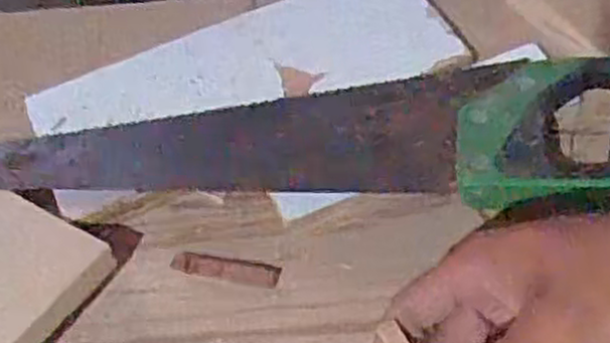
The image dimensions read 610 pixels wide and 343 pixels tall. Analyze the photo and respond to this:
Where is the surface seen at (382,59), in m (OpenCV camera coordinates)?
(0.052, -0.075, 0.525)

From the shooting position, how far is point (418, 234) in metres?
0.471

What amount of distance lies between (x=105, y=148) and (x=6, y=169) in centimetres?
6.4

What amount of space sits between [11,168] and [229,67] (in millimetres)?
154

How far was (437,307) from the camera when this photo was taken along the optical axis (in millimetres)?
350

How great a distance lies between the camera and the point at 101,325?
460mm

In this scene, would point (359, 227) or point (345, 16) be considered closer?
point (359, 227)

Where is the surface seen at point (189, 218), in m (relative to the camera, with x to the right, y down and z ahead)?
(-0.072, 0.029, 0.498)

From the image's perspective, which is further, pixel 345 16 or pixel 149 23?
pixel 149 23

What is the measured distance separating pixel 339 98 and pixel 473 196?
0.122 metres

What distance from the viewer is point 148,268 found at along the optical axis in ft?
1.566

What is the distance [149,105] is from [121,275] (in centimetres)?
12.2

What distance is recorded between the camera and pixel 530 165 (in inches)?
17.45

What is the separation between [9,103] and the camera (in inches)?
23.01

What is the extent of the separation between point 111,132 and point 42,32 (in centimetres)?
15.6

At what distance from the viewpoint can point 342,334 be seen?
44.2 cm

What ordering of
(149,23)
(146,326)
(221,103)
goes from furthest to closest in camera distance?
(149,23)
(221,103)
(146,326)

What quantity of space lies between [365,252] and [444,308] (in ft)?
0.402

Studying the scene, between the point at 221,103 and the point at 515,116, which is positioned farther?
the point at 221,103

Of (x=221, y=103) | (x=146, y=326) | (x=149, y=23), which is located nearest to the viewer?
(x=146, y=326)

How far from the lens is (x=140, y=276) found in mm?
474

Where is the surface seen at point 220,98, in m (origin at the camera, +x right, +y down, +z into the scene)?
(-0.057, -0.050, 0.532)

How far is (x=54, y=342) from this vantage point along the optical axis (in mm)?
456
